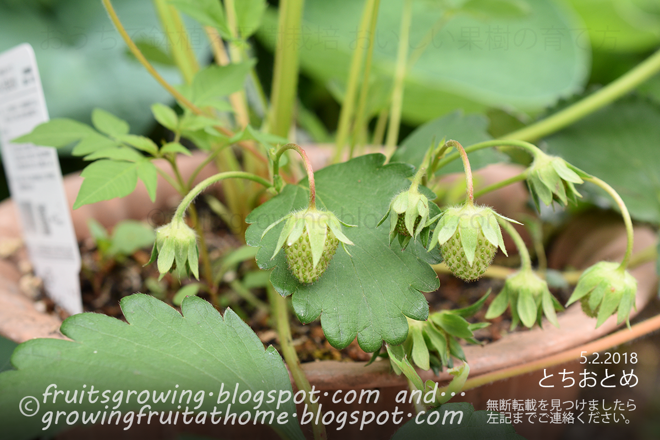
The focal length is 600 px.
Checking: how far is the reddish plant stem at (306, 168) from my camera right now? 18.0 cm.
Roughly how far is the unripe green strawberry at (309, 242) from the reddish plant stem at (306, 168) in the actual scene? 2.4 cm.
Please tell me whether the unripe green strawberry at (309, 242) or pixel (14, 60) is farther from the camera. Pixel (14, 60).
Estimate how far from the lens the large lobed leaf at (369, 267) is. 18.5 cm.
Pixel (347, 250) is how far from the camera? 18.9 cm.
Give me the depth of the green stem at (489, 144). 19.0 cm.
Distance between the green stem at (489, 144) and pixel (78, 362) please 14.1 cm.
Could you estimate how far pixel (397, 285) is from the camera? 18.2 cm.
